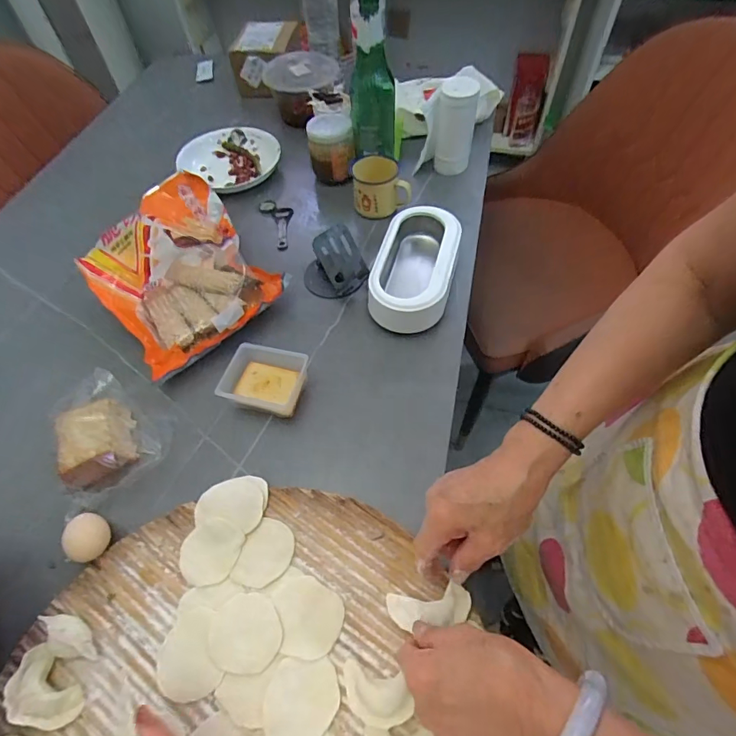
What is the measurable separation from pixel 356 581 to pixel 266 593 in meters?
0.082

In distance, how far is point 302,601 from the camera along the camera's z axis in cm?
39.5

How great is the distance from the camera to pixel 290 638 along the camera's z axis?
380 mm

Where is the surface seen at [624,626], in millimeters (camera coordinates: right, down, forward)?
(205, 207, 352)

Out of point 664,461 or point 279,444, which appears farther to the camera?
point 279,444

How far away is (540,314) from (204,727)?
893 millimetres

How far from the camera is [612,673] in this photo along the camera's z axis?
41.0 cm

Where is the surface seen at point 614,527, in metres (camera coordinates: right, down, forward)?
(0.195, 0.127, 0.350)

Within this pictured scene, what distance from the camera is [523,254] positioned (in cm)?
101.5

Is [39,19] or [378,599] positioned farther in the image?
[39,19]

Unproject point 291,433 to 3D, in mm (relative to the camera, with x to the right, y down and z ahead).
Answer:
(-88, 75, 509)

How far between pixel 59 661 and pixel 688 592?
49.8 cm

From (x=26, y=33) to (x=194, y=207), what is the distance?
5.518 feet

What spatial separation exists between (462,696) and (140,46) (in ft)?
7.190

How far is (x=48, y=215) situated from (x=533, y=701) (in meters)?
0.942

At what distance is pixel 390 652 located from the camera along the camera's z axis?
1.234 feet

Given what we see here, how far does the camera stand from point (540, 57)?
6.074ft

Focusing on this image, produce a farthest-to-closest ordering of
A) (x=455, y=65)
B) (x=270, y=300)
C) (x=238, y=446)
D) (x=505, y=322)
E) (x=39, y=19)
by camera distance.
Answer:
1. (x=455, y=65)
2. (x=39, y=19)
3. (x=505, y=322)
4. (x=270, y=300)
5. (x=238, y=446)

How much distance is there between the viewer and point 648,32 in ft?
4.340

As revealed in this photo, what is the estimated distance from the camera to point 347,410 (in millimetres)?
528

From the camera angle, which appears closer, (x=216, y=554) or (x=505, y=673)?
(x=505, y=673)

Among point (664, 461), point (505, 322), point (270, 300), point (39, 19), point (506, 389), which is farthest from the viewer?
point (39, 19)

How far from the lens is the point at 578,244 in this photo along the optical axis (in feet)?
3.389
